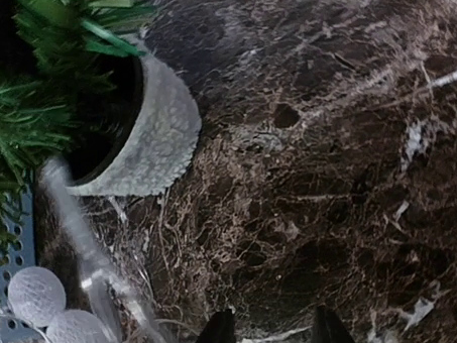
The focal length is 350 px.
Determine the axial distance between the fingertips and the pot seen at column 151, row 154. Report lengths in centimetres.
Roughly 10.5 centimeters
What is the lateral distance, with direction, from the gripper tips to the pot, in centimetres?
Left 6.9 centimeters
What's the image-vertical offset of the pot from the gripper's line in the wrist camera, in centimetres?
Up 0.5 centimeters
